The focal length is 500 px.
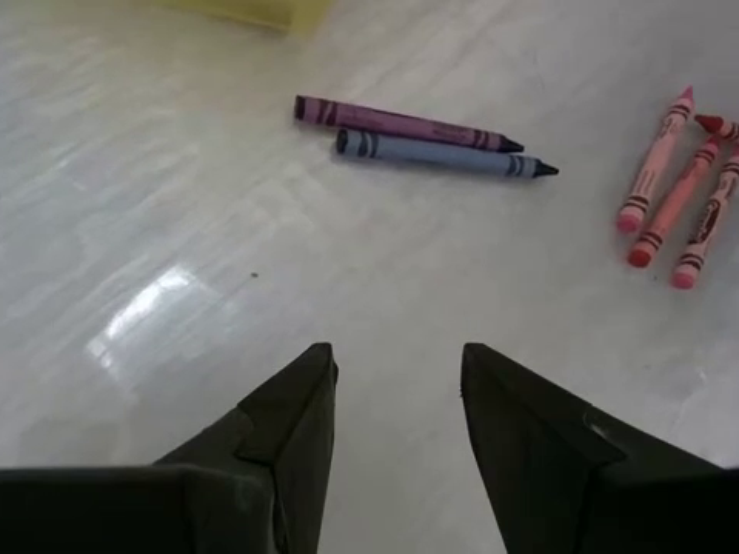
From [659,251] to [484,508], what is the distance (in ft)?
0.45

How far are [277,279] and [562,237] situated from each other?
0.12 m

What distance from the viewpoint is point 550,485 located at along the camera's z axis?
0.07 metres

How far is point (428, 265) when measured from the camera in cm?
18.2

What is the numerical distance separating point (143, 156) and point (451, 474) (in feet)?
0.47

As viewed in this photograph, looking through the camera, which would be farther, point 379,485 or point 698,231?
point 698,231

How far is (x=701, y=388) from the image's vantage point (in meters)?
0.21

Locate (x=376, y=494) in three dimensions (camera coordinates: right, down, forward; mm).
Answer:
(2, 69, 156)

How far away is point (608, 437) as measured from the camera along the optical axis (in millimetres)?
66

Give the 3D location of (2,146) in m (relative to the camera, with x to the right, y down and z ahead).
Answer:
(-0.110, -0.039, 0.144)

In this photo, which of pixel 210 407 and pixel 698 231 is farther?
pixel 698 231

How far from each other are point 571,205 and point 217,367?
15.5 centimetres

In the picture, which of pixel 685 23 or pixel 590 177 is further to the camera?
pixel 685 23

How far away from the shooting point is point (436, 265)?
183 mm

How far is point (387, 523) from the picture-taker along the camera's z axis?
15.5cm

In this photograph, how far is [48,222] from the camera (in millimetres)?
143

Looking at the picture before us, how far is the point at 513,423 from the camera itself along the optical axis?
79 mm

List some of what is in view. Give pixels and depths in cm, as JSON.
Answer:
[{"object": "grey-blue crayon", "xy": [439, 156], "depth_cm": 18.7}, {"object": "purple crayon", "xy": [402, 120], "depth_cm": 18.4}]
